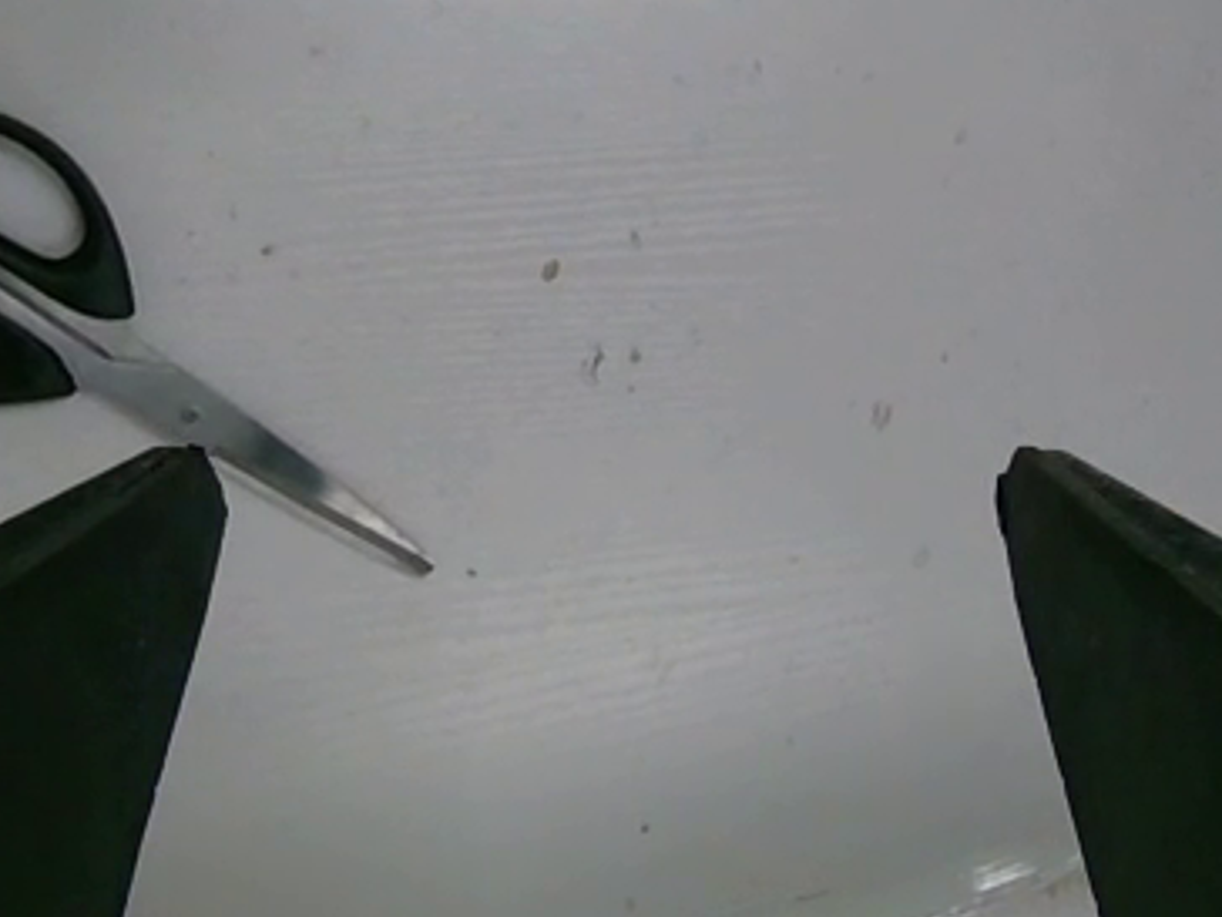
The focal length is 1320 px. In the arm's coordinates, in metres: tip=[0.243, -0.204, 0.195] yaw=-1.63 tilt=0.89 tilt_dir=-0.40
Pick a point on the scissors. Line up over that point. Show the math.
Scissors: pixel (52, 314)
Going straight down, the gripper lands at: (351, 353)
Offset right in the image ≈ -0.067 m
Offset up in the image ≈ 0.011 m
Image right, in the arm's axes = (cos(yaw), sin(yaw)) = (cos(-1.63), sin(-1.63)) = (-0.059, -0.998)
Image up, in the arm's axes = (-sin(yaw), cos(yaw)) = (0.998, -0.059)
Move = offset right * image right + offset up * image up = -0.067 * (-0.059, -0.998) + 0.011 * (0.998, -0.059) = (0.015, 0.066) m
Goal = tip + move = (0.243, -0.204) + (0.015, 0.066) = (0.258, -0.138) m
Distance to move = sqrt(0.015^2 + 0.066^2) = 0.068 m
Lined up to begin with (within 0.02 m)? 0.068 >= 0.02, so no
